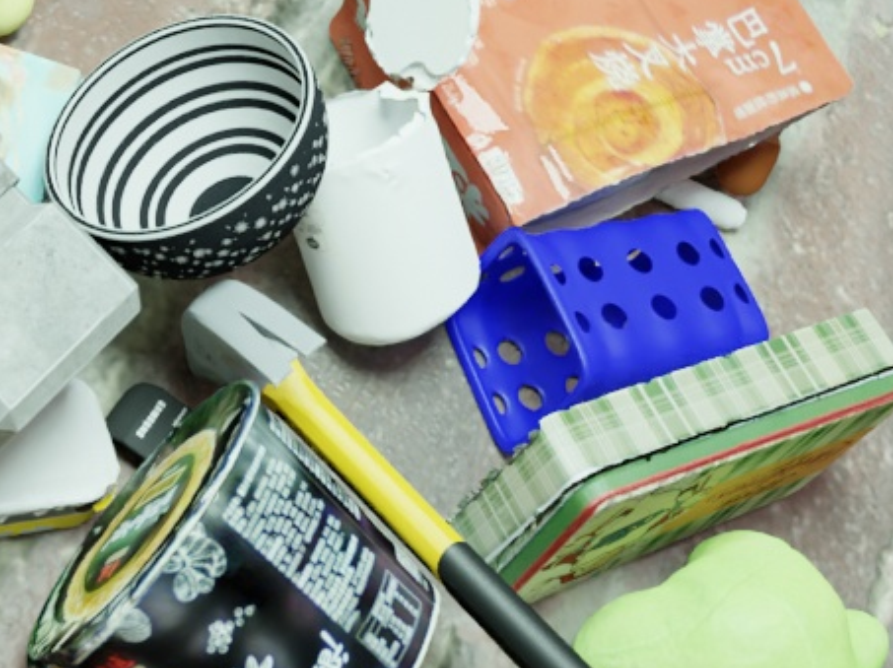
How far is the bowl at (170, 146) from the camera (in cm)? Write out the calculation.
Edge pixels: (46, 149), (328, 149)
True span ≈ 11.9 cm
Span in the image = 328 - 46 = 282 px
Focal length ≈ 1810 px
Depth = focal length · true span / span in the image = 1810 · 11.9 / 282 = 76.4 cm
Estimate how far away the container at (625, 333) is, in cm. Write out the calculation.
Edge pixels: (459, 364), (725, 245)
True span ≈ 13.8 cm
Span in the image = √((725 - 459)² + (364 - 245)²) = 291 px
Depth = focal length · true span / span in the image = 1810 · 13.8 / 291 = 85.8 cm
